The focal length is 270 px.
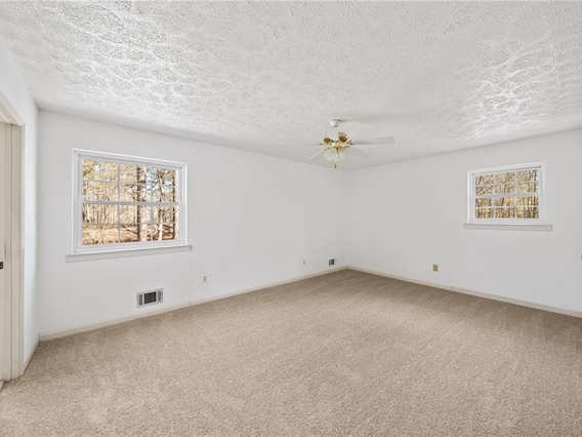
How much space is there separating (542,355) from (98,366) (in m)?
4.01

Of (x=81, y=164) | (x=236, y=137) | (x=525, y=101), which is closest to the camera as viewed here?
(x=525, y=101)

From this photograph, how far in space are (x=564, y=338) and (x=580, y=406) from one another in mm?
1340

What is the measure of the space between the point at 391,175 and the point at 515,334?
335cm

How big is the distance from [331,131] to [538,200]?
3.15m

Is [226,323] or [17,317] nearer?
[17,317]

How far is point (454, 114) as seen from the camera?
9.36 ft

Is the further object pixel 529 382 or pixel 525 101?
pixel 525 101

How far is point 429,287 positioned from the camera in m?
4.83

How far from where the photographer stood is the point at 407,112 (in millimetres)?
2819

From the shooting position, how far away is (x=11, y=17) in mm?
1527

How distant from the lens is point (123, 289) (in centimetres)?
340

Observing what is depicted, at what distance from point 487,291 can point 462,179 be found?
182 cm

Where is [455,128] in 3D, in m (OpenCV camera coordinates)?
(2.01, -1.10, 3.33)

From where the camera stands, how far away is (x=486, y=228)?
4.23 meters

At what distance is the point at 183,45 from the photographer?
174cm

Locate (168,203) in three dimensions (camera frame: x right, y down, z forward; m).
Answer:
(-1.70, -0.21, 3.85)

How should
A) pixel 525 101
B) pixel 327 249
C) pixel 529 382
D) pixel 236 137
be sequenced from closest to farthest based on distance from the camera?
pixel 529 382 < pixel 525 101 < pixel 236 137 < pixel 327 249

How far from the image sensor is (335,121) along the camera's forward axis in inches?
118

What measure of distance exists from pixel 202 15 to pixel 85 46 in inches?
34.4

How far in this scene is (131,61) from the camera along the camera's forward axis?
6.30ft

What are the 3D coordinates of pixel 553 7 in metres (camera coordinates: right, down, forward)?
(1.36, -1.09, 1.40)

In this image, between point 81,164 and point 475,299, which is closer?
point 81,164
